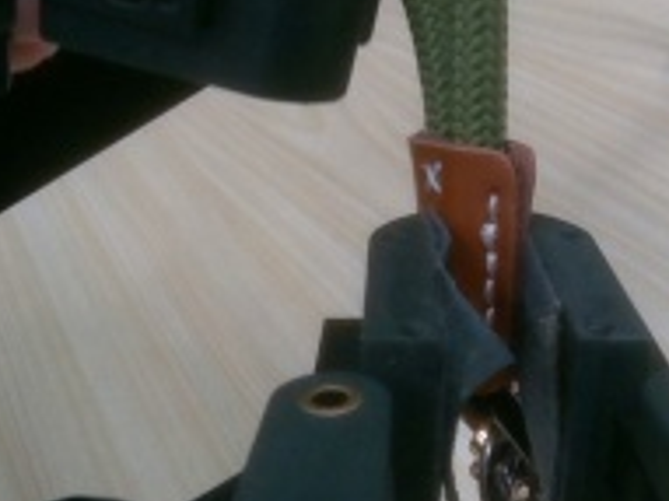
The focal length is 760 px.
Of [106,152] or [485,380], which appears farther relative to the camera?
[106,152]

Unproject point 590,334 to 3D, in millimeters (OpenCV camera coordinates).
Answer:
(25, 8, 74)

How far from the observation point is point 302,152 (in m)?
0.323

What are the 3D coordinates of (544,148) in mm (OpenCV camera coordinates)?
(80, -39, 281)

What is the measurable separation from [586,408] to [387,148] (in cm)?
24.1

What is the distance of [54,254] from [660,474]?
304 millimetres

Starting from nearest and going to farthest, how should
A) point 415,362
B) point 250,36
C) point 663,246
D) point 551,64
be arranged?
1. point 415,362
2. point 250,36
3. point 663,246
4. point 551,64

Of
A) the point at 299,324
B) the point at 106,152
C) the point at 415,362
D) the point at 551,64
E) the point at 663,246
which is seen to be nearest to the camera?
the point at 415,362

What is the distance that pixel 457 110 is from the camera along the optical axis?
3.44 inches

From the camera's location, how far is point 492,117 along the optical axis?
0.285ft

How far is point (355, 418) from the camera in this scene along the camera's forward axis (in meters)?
0.066

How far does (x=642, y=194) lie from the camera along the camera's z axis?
252 millimetres

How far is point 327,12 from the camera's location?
0.093 m

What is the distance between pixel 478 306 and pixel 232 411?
170 mm

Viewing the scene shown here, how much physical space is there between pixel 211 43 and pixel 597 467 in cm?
6.5

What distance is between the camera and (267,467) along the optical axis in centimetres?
6.1

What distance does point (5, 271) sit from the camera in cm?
33.4

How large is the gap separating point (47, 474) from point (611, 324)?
22.8 centimetres

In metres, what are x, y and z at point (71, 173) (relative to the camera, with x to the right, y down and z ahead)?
(-0.121, -0.036, 0.366)

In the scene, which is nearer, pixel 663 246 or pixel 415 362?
pixel 415 362

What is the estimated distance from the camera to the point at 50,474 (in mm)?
257

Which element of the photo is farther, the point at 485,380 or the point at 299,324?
the point at 299,324

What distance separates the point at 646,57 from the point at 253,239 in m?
0.173
